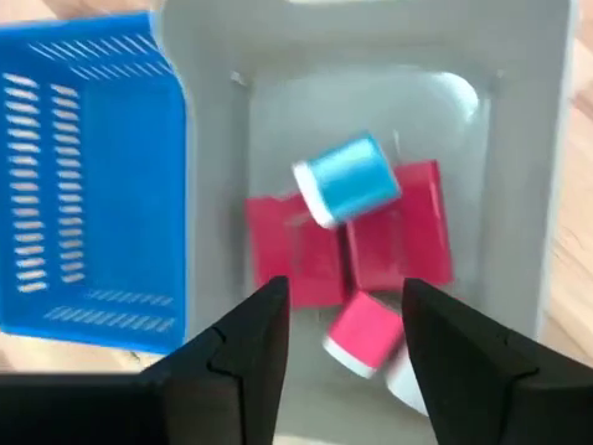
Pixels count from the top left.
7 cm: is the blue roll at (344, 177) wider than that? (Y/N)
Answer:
N.
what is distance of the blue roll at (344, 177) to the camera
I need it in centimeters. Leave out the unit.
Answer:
15.6
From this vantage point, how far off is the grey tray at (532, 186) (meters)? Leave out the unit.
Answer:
0.133
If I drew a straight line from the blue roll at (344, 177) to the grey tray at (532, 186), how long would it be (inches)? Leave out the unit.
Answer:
2.6
